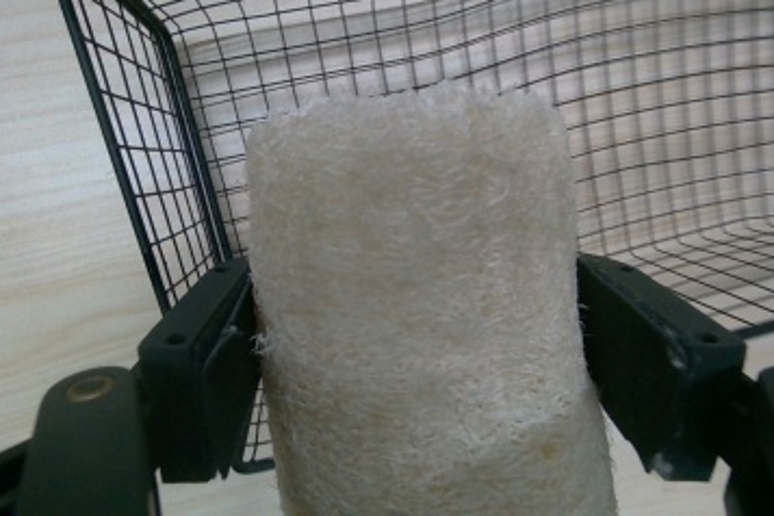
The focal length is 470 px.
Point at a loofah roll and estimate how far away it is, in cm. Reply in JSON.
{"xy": [434, 408], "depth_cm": 7.2}
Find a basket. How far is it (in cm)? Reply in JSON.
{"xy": [684, 79], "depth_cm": 22.6}
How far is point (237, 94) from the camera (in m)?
0.196
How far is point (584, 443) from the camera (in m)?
0.076
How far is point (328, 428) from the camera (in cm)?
7.5
